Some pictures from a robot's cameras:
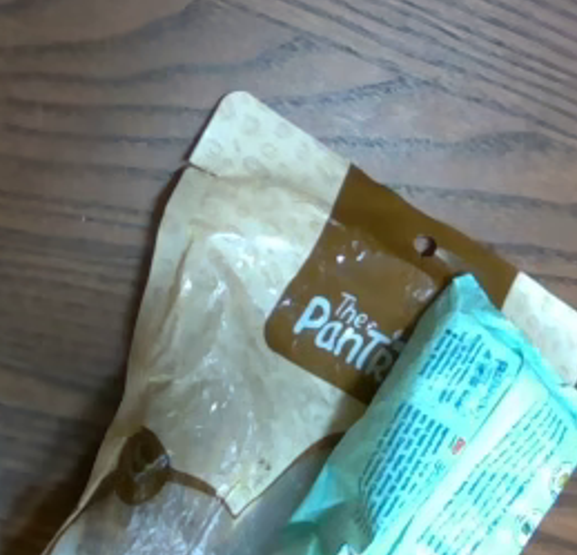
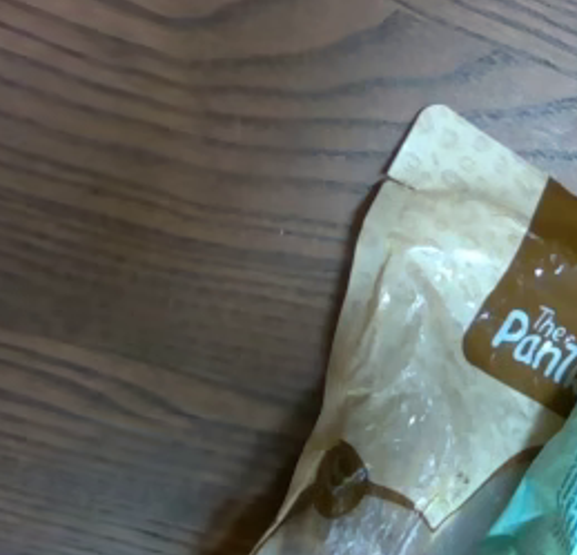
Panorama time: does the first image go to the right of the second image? yes
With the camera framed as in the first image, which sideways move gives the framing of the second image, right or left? left
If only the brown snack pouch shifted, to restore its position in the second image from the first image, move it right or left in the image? right
